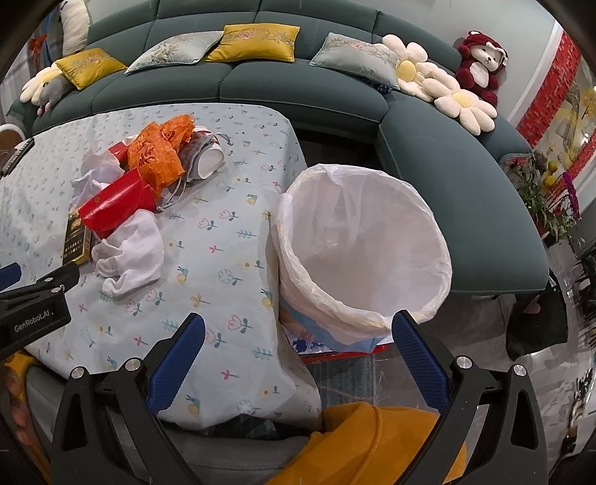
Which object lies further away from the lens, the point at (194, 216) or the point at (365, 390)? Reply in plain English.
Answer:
Farther: the point at (365, 390)
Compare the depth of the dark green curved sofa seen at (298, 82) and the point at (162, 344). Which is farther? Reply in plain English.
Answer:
The dark green curved sofa seen at (298, 82) is further.
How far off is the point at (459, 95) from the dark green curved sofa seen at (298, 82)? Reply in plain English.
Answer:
Just about 103.2 centimetres.
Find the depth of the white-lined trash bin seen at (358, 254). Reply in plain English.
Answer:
Roughly 46.3 centimetres from the viewpoint.
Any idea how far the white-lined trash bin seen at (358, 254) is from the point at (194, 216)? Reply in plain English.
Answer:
~32.3 centimetres
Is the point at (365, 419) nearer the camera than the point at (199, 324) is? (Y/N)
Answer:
N.
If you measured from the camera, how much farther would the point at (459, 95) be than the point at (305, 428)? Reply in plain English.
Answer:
By about 64.6 centimetres.
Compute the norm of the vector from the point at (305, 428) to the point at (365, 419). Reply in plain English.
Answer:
13.9 centimetres or so.
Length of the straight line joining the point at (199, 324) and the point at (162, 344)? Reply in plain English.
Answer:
I get 2.6 centimetres.
